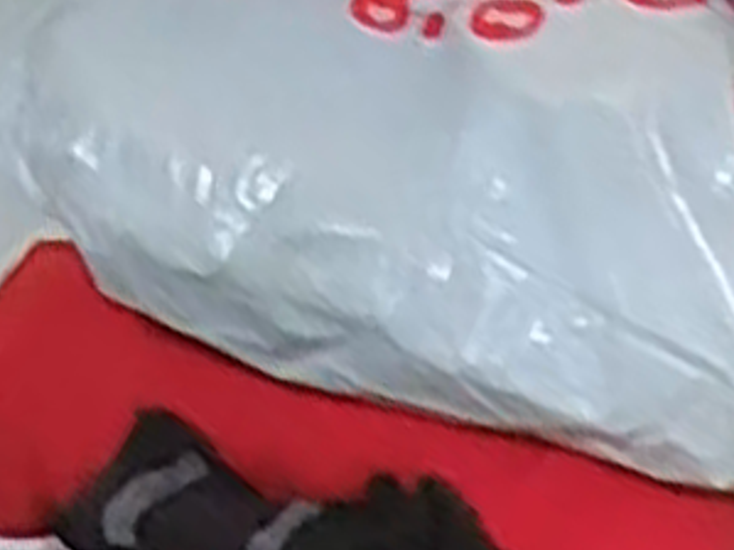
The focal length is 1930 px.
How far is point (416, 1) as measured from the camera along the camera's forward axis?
663 mm

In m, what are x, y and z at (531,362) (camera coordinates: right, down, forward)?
(0.051, 0.027, 0.608)

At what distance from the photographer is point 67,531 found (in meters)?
0.649

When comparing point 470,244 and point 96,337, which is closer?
point 470,244

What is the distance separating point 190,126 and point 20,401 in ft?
0.573

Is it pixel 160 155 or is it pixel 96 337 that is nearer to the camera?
pixel 160 155

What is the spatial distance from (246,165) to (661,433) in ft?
0.519

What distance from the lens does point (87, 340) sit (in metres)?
0.737

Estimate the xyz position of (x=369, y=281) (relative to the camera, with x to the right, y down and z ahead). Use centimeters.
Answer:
(0.1, 0.2, 62.1)

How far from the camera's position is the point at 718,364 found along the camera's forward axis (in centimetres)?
59.3

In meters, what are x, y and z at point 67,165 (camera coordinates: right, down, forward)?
(-0.103, -0.038, 0.660)

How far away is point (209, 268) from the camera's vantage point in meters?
0.628

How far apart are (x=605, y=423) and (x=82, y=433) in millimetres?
234

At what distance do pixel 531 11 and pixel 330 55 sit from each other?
6.9cm

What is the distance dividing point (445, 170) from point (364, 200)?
0.028 meters

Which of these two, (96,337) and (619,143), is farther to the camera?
(96,337)

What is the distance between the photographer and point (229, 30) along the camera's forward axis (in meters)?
0.659

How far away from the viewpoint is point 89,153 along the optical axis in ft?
2.135

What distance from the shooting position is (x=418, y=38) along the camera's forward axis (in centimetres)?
65.5

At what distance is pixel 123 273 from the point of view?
2.190 feet
